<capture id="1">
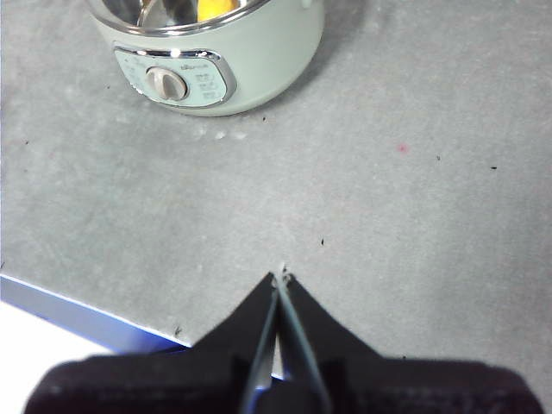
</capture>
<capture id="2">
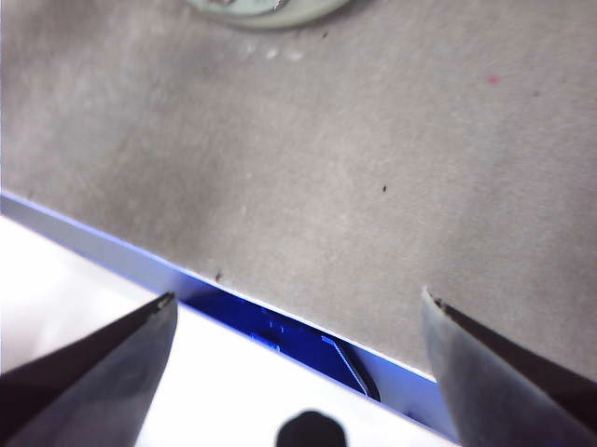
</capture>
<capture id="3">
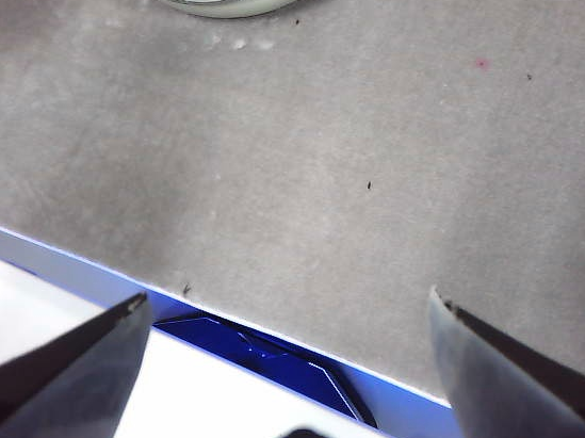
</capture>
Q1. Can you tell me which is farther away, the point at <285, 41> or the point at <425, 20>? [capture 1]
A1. the point at <425, 20>

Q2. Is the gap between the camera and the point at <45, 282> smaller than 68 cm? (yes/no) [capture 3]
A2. yes

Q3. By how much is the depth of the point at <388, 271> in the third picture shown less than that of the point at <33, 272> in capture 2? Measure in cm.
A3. 5.3 cm

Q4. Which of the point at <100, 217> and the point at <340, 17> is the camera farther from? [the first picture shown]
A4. the point at <340, 17>

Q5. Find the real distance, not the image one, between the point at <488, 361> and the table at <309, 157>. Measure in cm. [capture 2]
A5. approximately 29.7 cm

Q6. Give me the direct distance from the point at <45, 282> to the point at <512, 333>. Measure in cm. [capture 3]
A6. approximately 35.7 cm

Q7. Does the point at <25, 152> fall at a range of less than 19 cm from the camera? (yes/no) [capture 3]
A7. no

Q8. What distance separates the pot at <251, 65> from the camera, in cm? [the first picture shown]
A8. approximately 37.8 cm

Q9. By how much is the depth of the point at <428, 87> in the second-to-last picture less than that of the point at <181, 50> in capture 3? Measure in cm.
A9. 5.9 cm

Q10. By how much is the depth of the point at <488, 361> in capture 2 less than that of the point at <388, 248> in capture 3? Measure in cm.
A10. 25.5 cm

